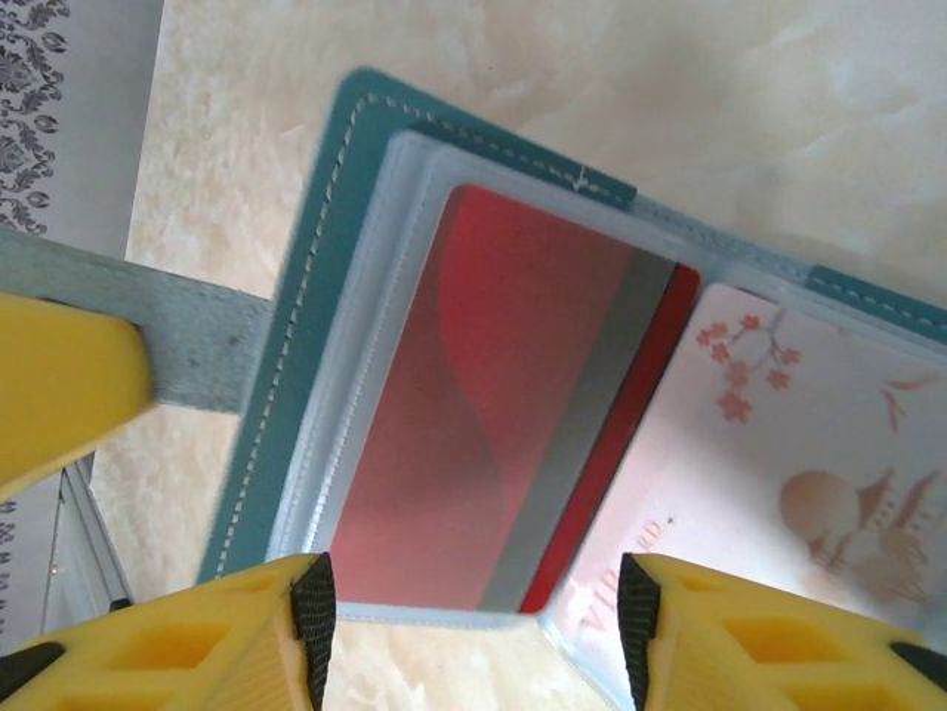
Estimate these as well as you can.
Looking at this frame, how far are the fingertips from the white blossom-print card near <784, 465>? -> 56mm from the fingertips.
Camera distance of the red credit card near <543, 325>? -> Roughly 102mm from the viewpoint.
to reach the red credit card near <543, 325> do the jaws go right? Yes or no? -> Yes
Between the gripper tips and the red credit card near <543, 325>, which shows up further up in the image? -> In the image, the red credit card near <543, 325> appears further up.
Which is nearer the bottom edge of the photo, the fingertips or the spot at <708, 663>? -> The spot at <708, 663> is closer to the bottom edge than the fingertips.
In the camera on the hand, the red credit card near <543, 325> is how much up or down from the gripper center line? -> Should be 34mm up.
